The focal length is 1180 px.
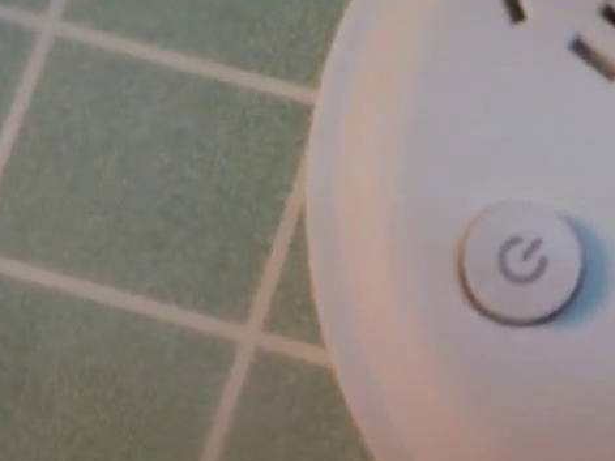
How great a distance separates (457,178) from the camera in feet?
0.496

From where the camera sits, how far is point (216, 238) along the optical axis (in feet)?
0.607

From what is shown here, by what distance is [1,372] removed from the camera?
0.187 metres

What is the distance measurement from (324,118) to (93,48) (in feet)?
0.170

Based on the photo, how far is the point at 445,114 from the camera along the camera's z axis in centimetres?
15.3

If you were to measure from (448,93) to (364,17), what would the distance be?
0.055 ft

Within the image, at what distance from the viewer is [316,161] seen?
0.523 ft

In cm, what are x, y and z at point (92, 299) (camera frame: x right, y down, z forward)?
(-3.2, 1.0, 18.7)

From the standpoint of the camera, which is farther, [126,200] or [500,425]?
[126,200]

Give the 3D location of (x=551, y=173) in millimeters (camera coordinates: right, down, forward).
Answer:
(31, -7, 148)

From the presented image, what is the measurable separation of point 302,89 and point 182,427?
0.054 m

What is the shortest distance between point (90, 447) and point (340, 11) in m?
0.076

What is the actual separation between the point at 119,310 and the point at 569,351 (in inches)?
2.88

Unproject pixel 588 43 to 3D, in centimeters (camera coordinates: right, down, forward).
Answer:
(3.6, -2.5, 15.1)

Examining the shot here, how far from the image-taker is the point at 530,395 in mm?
145

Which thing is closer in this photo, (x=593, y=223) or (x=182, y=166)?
(x=593, y=223)

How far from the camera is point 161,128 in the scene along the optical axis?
190mm

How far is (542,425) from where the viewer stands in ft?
0.471

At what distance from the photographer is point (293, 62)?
0.617 feet

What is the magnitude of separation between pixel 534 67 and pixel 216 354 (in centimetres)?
6.6

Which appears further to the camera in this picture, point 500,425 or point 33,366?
point 33,366
